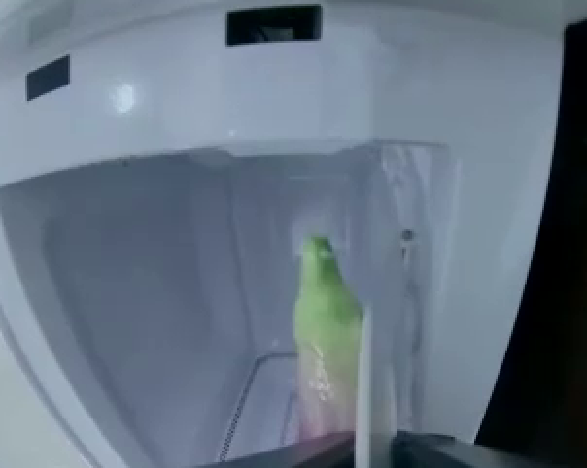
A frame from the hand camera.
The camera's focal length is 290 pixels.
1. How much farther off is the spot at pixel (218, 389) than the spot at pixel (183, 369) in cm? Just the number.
5.3
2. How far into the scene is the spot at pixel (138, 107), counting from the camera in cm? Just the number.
8.5
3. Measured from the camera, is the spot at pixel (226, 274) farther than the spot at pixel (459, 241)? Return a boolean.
true
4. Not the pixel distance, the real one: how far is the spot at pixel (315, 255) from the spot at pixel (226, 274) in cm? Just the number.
26.5
